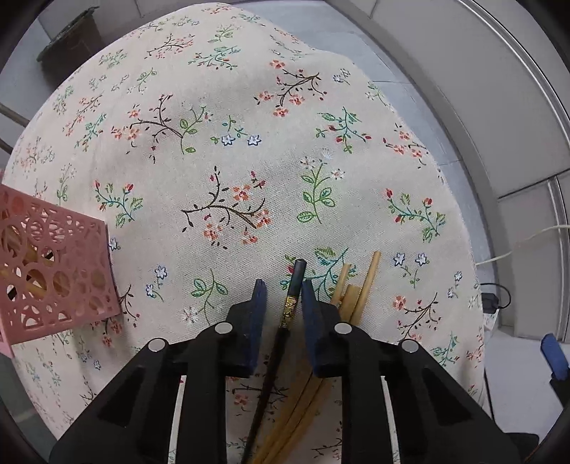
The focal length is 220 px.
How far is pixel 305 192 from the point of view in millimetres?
135

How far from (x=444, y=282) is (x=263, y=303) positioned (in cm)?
13.6

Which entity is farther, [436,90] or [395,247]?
[436,90]

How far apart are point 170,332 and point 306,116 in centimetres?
17.5

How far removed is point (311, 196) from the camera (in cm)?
13.5

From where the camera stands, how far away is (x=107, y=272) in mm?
112

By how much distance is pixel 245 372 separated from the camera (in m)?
0.061

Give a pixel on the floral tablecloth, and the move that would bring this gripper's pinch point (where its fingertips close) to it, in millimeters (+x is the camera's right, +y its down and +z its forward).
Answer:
(228, 171), offset (-36, -74, 3)

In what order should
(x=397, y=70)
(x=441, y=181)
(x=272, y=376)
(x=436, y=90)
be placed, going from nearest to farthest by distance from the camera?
(x=272, y=376)
(x=441, y=181)
(x=436, y=90)
(x=397, y=70)

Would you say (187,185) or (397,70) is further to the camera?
(397,70)

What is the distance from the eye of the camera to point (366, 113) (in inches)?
5.94

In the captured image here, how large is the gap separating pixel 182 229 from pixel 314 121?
11.7 centimetres

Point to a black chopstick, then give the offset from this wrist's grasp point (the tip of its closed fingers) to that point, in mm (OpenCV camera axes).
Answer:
[296,275], offset (7, -10, -5)

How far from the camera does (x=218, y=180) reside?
0.132 meters

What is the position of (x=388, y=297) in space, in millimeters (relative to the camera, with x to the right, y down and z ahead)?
(68, 42, 129)

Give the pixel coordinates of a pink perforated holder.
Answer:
(53,271)

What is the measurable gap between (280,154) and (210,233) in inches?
2.67

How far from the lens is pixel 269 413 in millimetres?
110

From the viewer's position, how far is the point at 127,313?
0.379 ft

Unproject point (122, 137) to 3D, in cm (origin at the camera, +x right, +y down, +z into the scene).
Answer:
(-12.7, -7.4, 12.4)
